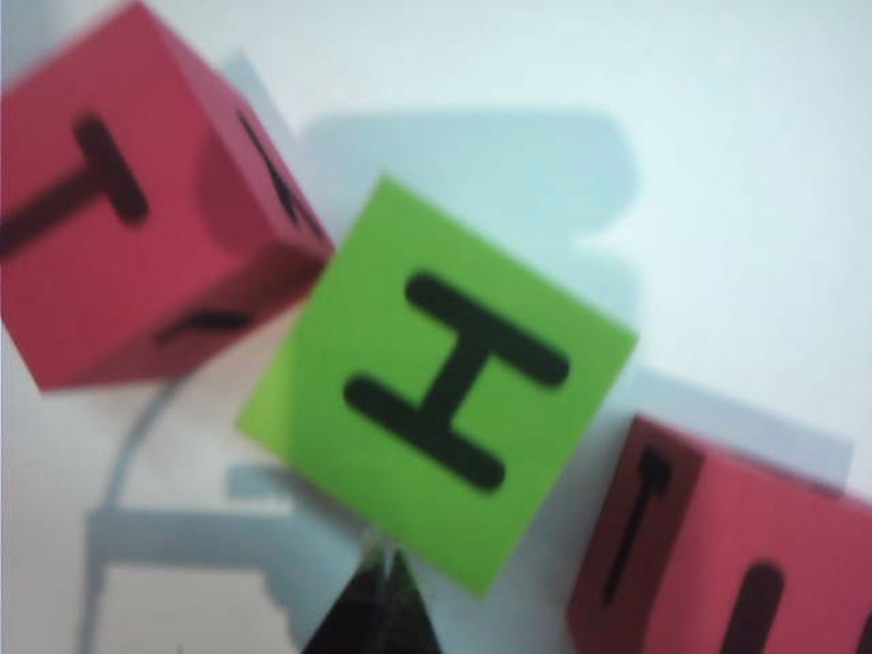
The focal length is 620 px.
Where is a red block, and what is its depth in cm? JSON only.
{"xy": [158, 225], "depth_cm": 10.7}
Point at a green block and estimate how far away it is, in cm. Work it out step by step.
Position in the image: (433, 387)
Opposite edges: (308, 306), (560, 466)
Span in the image = sqrt((560 - 308)^2 + (466 - 306)^2) = 299 px
Actual span: about 5.0 cm
Distance = focal length * actual span / span in the image = 620 * 5.0 / 299 = 10.4 cm
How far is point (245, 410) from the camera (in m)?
0.11
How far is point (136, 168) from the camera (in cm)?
10.8
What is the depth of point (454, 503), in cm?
10.4
